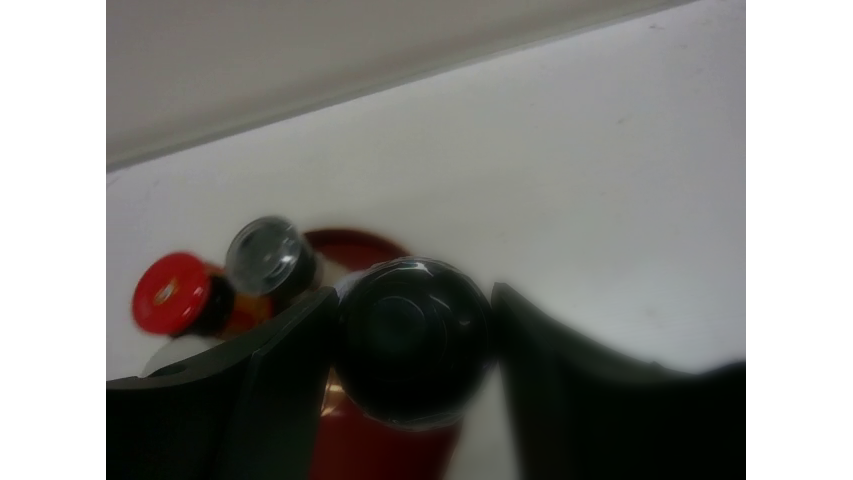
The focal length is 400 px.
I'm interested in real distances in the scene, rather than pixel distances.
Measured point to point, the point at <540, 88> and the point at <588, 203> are 161 millimetres apart.
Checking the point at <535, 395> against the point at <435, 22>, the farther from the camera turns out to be the point at <435, 22>.
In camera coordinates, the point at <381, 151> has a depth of 478 millimetres.
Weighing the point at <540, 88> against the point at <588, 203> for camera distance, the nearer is the point at <588, 203>.
